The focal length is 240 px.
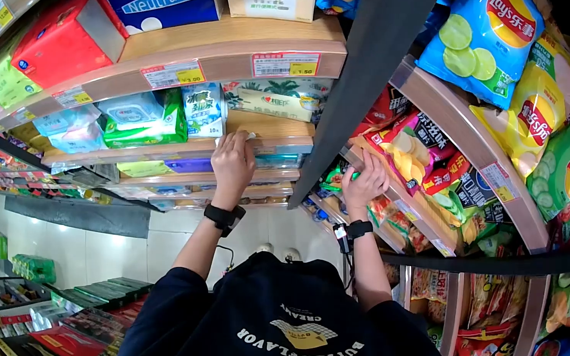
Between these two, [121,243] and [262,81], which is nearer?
[262,81]

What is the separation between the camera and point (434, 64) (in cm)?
18.9

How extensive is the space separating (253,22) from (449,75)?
0.746ft

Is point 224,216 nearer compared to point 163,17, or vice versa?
point 163,17

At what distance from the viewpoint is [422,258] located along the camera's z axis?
0.514 metres

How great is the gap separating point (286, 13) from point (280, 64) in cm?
6.9

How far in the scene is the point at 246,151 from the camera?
1.369 feet

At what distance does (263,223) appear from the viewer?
4.331ft

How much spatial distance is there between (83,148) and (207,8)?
433 mm

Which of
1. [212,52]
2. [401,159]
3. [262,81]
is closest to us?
[212,52]

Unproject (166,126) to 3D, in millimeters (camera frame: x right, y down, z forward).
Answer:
(-220, -94, 394)

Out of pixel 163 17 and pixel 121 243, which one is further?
pixel 121 243

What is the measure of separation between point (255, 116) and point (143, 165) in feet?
1.194

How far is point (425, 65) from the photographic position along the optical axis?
196 mm

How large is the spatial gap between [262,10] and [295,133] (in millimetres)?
270

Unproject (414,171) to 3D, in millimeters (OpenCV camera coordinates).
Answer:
(250, -9, 405)

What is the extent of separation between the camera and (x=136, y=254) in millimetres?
1237

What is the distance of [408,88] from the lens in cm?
23.0

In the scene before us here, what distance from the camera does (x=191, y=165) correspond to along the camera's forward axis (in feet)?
2.000

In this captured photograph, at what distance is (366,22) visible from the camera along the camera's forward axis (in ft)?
0.531

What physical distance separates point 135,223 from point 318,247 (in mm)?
1156

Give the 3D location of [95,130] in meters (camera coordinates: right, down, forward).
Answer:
(-0.391, -0.093, 0.365)

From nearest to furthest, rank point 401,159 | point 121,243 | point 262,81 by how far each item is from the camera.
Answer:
point 262,81, point 401,159, point 121,243
